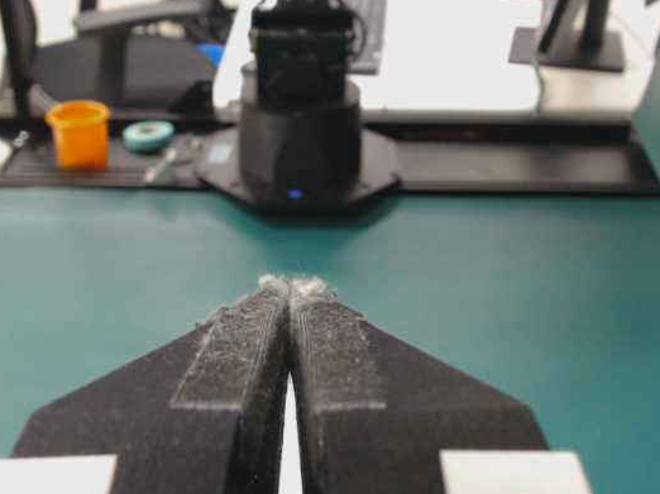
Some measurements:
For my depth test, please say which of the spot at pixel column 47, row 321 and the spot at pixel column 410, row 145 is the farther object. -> The spot at pixel column 410, row 145
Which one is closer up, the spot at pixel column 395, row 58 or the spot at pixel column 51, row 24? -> The spot at pixel column 395, row 58
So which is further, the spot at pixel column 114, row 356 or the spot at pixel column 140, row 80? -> The spot at pixel column 140, row 80
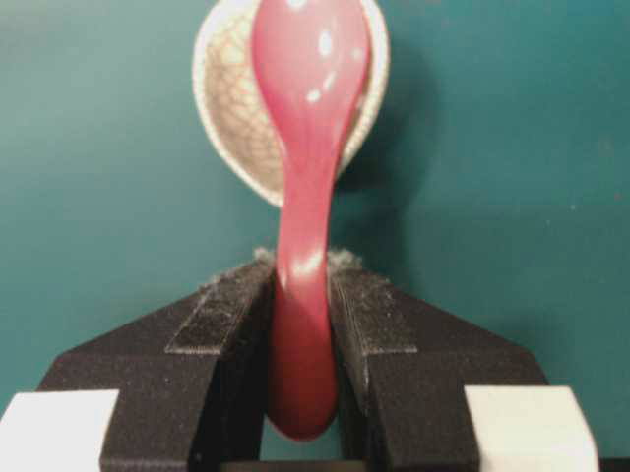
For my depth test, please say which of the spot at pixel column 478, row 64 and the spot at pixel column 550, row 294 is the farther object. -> The spot at pixel column 478, row 64
